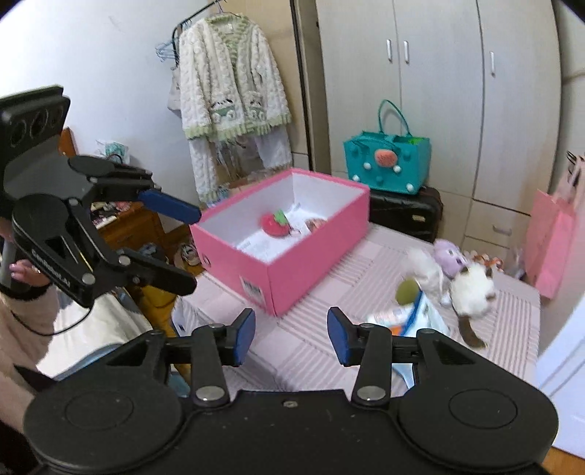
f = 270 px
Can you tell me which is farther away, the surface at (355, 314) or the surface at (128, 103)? The surface at (128, 103)
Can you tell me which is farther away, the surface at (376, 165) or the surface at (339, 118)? The surface at (339, 118)
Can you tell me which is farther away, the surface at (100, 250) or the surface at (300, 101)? The surface at (300, 101)
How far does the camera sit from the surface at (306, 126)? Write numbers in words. One thousand thirteen millimetres
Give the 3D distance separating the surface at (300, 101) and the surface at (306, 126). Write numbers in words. Three hundred ninety-nine millimetres
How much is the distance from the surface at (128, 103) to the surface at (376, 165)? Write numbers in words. One thousand four hundred forty-seven millimetres
